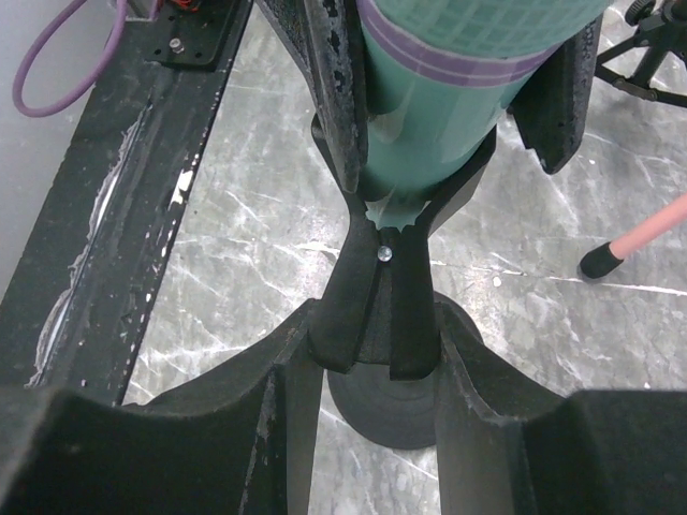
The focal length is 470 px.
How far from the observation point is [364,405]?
12.39 inches

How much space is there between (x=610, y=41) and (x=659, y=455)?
0.46 m

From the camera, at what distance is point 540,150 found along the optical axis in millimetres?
92

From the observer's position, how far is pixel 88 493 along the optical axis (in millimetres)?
43

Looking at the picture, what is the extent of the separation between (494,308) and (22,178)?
16.10 inches

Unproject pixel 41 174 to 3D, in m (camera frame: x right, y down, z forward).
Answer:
(-0.257, -0.071, 0.427)

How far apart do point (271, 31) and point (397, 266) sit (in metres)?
0.40

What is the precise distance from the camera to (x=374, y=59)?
8.5 centimetres

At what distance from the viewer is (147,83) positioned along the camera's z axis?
444 millimetres

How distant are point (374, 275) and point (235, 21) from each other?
417mm

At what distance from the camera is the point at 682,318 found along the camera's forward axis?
0.30 metres

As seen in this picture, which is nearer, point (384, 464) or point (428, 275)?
point (428, 275)

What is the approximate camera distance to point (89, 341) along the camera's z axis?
1.209ft

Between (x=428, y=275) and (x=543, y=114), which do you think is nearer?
(x=543, y=114)

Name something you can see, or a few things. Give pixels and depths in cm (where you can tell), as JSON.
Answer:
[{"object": "black tripod", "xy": [674, 54]}, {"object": "desk stand", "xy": [393, 413], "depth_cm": 31.0}, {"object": "black clip", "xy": [378, 279], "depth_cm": 12.8}]

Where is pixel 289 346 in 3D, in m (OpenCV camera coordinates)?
(-0.012, 0.020, 0.106)

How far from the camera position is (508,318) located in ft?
1.06
